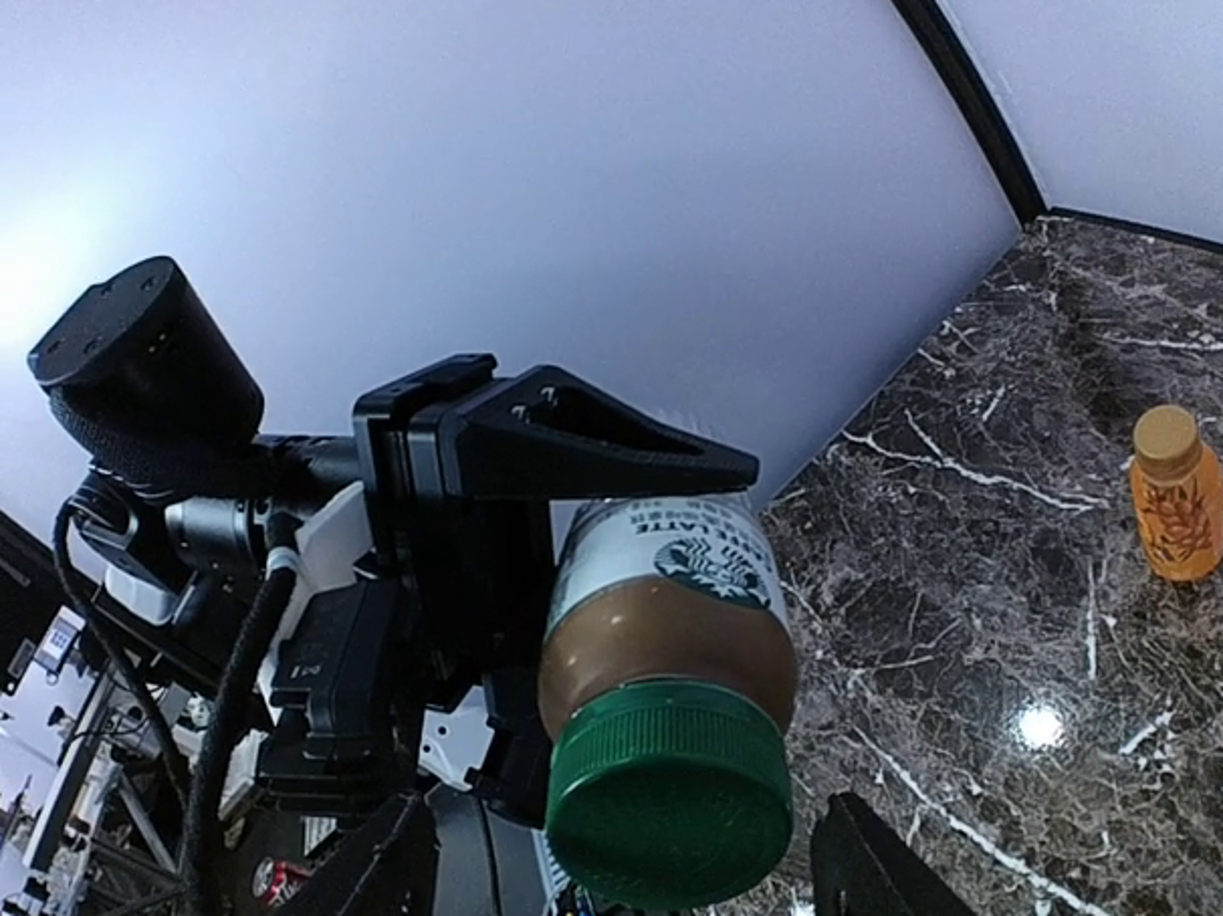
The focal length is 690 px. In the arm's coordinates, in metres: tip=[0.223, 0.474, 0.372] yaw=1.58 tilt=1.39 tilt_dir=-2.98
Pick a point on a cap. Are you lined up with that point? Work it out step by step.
Cap: at (669, 795)
Going straight down, the gripper lands at: (628, 830)
Error right in the picture ≈ 0.007 m
Error up in the picture ≈ 0.004 m
Picture right, in the arm's axes = (cos(yaw), sin(yaw)) = (cos(1.58), sin(1.58)) = (-0.009, 1.000)
Picture up, in the arm's axes = (-sin(yaw), cos(yaw)) = (-1.000, -0.009)
Move = error right × picture right + error up × picture up = 0.007 × (-0.009, 1.000) + 0.004 × (-1.000, -0.009) = (-0.004, 0.007) m
Goal = tip + move = (0.223, 0.474) + (-0.004, 0.007) = (0.219, 0.481) m
Distance to move = √((-0.004)² + 0.007²) = 0.008 m
Lined up (within 0.02 m)? 0.008 < 0.02, so yes
